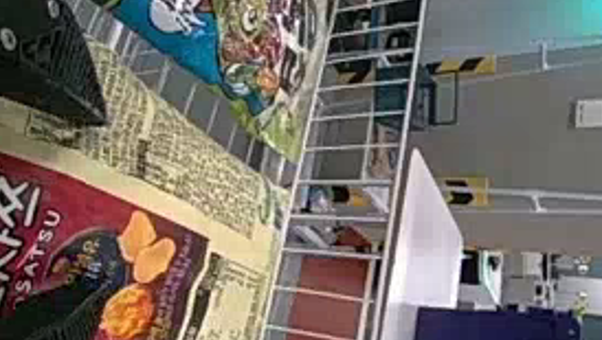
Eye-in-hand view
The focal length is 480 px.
- distance between the surface at 515,102 and the surface at 471,275 (metres): 1.24
- the surface at 519,154 or the surface at 405,303 in front: surface at 405,303
- est. distance the surface at 405,303 to the surface at 442,332 (metres): 0.10
- distance from the surface at 519,154 to the surface at 464,332 (metres): 1.21
- the surface at 515,102 distance to camera (metres): 2.15
- foreground pick, the surface at 471,275 vs the surface at 442,332: surface at 442,332
- depth reading for the surface at 486,288 (metres): 2.93
